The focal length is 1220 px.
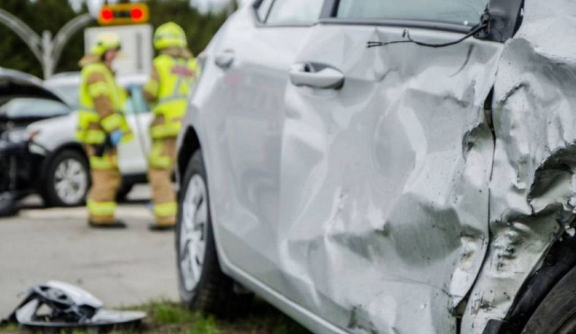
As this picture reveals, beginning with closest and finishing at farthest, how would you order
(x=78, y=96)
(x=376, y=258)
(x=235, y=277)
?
(x=376, y=258), (x=235, y=277), (x=78, y=96)

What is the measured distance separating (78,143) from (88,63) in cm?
218

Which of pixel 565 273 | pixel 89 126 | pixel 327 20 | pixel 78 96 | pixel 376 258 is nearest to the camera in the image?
pixel 565 273

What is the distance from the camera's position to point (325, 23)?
14.0ft

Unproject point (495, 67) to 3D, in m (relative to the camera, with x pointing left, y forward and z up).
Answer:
(-0.51, 3.00, 0.24)

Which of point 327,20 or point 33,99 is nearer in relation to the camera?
point 327,20

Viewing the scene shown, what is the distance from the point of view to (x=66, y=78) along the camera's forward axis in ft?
53.8

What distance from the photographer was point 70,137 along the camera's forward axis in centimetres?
1327

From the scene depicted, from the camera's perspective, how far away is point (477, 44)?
314 centimetres

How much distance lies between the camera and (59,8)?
5112 centimetres

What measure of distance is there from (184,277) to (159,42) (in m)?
5.67

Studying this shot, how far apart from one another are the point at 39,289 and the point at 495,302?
308 cm

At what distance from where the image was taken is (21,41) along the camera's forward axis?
4903cm

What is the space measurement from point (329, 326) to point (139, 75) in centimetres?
1093

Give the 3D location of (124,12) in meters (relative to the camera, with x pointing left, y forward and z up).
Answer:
(3.61, 26.97, 3.41)

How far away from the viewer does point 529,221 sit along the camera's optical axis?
2846mm

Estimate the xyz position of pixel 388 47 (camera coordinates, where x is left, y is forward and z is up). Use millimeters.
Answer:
(-300, 3652, 357)

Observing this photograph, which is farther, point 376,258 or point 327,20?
point 327,20

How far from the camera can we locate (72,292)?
5.55 m

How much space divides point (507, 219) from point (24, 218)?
9148 mm

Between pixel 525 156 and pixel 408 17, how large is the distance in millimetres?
942

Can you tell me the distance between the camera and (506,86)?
2.92 metres

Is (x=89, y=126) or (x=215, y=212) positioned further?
(x=89, y=126)
